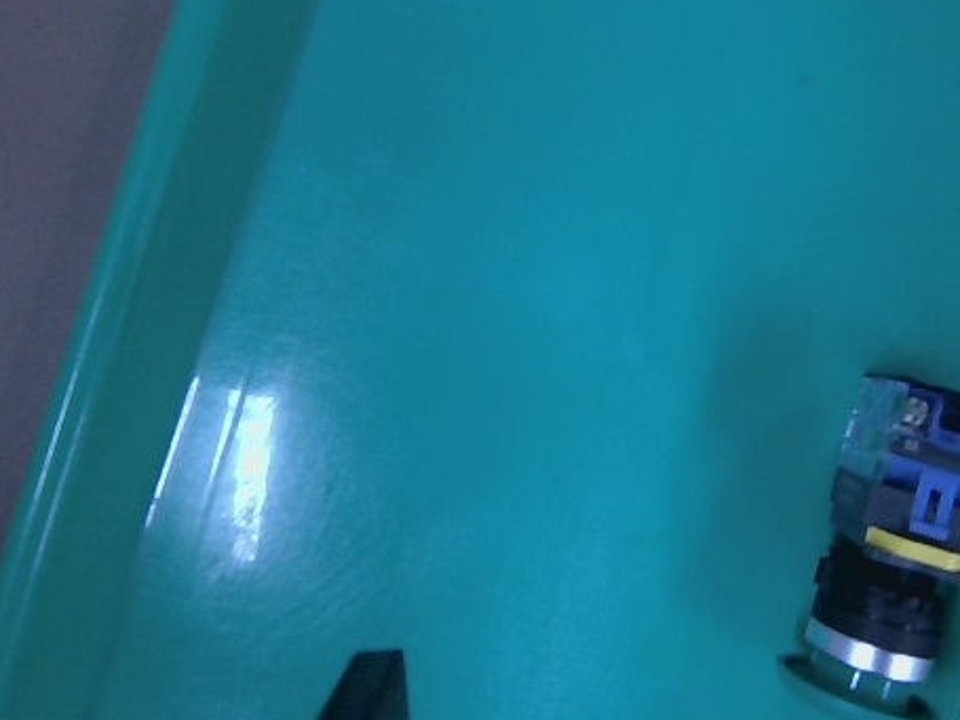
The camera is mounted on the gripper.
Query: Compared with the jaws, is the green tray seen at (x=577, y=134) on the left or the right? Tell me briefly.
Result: Left, no doubt.
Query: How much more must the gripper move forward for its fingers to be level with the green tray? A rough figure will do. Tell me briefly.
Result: Close to 10 centimetres.
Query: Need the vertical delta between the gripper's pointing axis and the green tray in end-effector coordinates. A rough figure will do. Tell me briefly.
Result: Around 9 centimetres up, I think.
